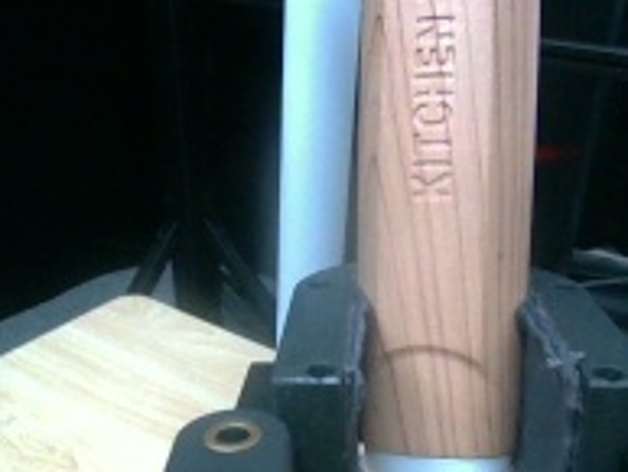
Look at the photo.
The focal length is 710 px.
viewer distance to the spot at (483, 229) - 0.09 meters
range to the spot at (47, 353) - 0.63 meters
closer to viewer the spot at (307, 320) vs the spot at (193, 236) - the spot at (307, 320)
